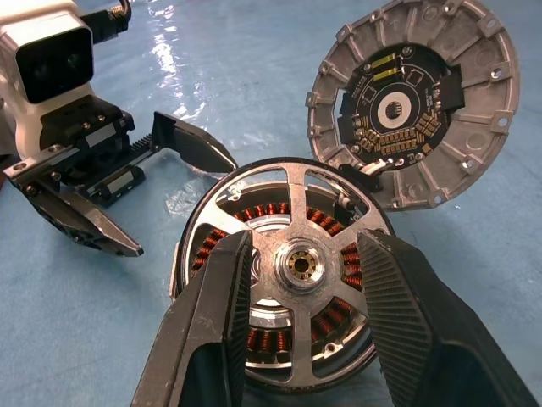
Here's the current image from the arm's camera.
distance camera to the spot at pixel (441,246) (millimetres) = 187
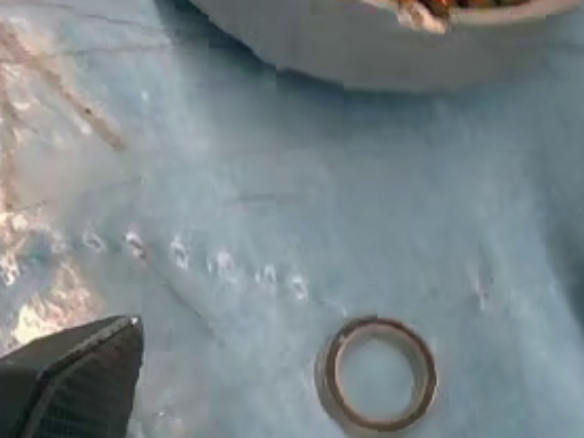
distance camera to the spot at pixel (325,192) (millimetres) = 147
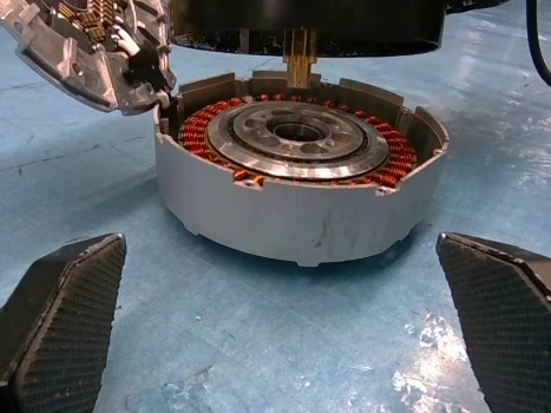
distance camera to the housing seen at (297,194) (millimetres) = 122
